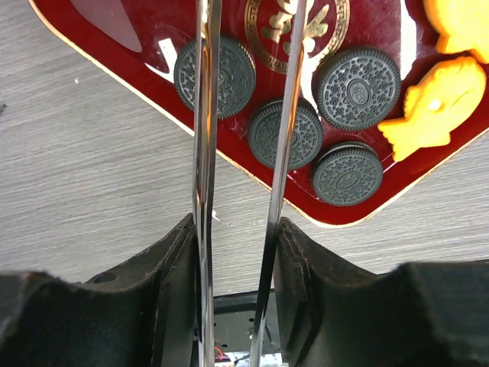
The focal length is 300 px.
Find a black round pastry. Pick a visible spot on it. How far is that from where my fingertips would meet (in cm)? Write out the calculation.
Where the fingertips would meet: at (238, 222), depth ~ 14.9 cm
Black round pastry: at (357, 93), depth ~ 16.4 cm
Forward = object depth - fingertip depth = 16.4 - 14.9 = 1.5 cm
Right of the fingertips ~ 6.5 cm
Down from the fingertips ~ -6.9 cm
Total distance = sqrt(forward**2 + right**2 + down**2) = sqrt(1.5**2 + 6.5**2 + (-6.9)**2) = 9.6 cm
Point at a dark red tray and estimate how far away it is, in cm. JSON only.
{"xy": [131, 38], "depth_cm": 16.6}
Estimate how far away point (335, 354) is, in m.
0.06
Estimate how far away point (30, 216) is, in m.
0.25
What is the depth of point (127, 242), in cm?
25.8
